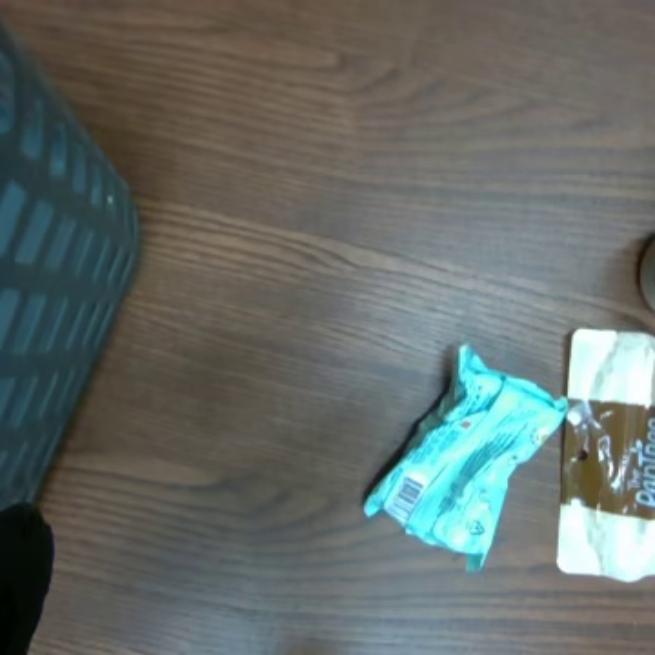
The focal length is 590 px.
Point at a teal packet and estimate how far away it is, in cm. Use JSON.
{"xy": [495, 419], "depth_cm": 35.1}
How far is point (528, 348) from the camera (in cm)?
38.6
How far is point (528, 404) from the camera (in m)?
0.349
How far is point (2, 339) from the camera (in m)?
0.219
